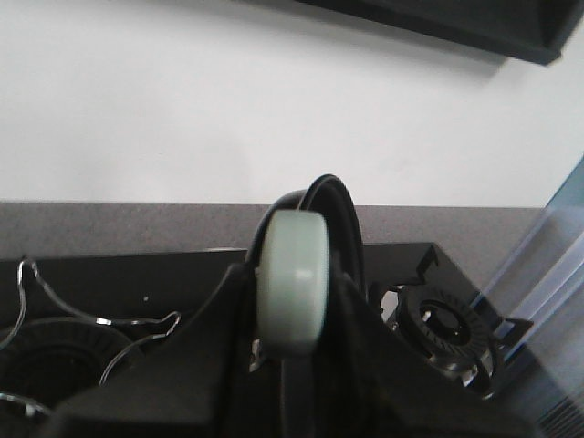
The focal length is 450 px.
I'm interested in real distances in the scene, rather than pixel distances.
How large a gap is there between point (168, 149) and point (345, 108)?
247 mm

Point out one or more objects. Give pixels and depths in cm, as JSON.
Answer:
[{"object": "burner", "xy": [443, 319], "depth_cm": 55.6}, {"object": "black frying pan", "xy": [345, 224], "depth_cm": 25.8}]

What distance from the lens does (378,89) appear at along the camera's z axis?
62.9cm

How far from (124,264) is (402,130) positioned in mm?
449

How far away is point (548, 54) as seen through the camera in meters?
0.62

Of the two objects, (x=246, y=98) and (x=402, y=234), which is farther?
(x=402, y=234)

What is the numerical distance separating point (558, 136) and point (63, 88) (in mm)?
866

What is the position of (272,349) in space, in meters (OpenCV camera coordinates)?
(-0.005, 0.034, 0.101)

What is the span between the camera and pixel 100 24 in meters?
0.44

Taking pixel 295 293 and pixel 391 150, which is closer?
pixel 295 293

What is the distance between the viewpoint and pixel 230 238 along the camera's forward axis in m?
0.60

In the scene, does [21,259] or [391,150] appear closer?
[21,259]

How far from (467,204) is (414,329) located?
0.46 metres

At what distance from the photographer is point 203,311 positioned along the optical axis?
9.5cm

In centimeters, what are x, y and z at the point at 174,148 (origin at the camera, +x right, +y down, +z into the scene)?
(-14.8, -6.3, 56.2)

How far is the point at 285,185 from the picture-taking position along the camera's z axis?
26.68 inches

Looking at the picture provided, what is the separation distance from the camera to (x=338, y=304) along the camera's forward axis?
0.10 metres

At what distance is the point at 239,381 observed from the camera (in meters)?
0.10
